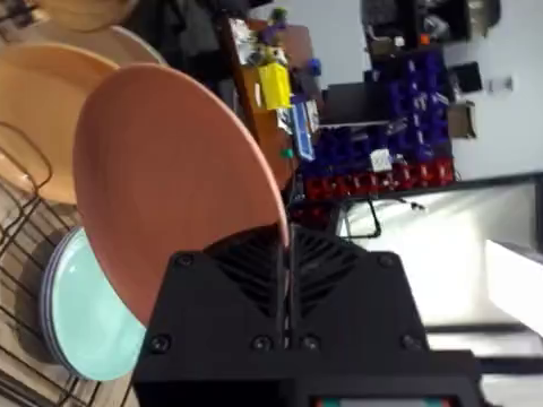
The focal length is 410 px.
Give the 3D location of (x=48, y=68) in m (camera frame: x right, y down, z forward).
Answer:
(-0.196, -0.119, 0.365)

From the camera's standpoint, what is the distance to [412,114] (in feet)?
11.86

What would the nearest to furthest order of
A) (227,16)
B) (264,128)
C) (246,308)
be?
(246,308) < (227,16) < (264,128)

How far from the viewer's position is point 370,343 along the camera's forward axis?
122 millimetres

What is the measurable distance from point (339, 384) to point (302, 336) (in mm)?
20

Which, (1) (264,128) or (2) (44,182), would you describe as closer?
(2) (44,182)

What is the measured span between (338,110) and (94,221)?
271.3 cm

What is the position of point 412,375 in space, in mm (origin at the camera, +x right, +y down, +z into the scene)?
(36, 44, 106)

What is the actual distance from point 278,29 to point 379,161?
3.023ft

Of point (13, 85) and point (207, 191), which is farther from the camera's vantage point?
point (13, 85)

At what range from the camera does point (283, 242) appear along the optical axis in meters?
0.18

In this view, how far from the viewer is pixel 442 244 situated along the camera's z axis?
2391 mm

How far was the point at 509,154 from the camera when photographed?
3.75 meters

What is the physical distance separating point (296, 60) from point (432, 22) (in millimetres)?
1656

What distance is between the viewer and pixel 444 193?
238.4cm

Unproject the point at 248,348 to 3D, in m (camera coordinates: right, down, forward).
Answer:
(-0.007, 0.043, 0.122)

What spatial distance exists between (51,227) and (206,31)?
110.85 inches

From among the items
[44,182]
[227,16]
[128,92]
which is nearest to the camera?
[128,92]

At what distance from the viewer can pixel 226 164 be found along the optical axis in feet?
0.67

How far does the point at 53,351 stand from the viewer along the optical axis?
39.5 cm

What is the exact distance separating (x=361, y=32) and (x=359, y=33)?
0.02m

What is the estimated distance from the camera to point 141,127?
220 mm

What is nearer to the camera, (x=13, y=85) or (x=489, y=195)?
(x=13, y=85)
